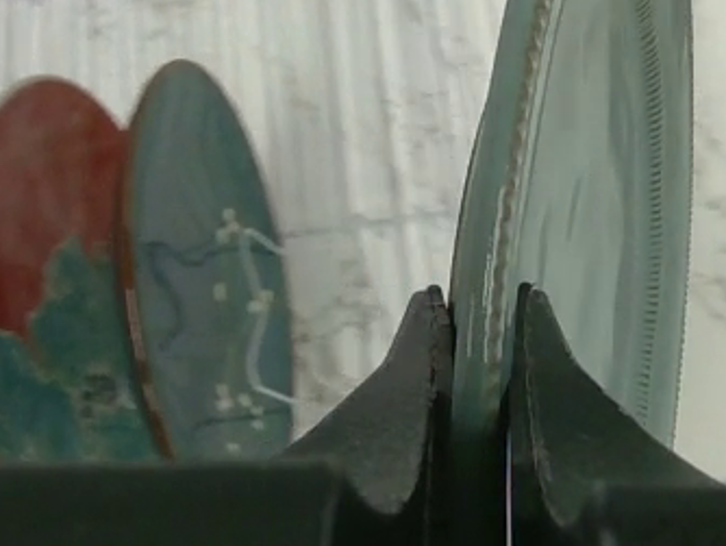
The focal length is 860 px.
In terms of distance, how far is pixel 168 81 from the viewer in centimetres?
35.6

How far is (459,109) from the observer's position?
547 millimetres

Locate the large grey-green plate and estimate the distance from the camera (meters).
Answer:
[594,114], 0.202 meters

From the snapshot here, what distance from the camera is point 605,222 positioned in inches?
8.65

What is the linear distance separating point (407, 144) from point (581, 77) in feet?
1.169

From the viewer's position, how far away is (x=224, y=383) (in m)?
0.426

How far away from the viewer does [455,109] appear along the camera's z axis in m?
0.547

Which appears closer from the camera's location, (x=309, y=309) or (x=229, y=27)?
(x=309, y=309)

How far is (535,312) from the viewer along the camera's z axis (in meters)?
0.126

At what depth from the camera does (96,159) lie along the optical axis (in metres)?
0.450

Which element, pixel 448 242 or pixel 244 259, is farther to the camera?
pixel 448 242

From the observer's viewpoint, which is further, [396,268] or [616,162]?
[396,268]

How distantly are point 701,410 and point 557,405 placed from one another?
0.438 metres

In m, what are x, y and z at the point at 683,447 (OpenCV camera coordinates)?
(0.186, 0.102, 0.482)

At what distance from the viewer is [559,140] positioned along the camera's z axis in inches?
7.23

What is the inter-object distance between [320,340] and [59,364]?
0.157m

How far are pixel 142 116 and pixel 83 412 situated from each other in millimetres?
155

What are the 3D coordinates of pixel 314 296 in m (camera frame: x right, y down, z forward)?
(-0.028, 0.014, 0.525)
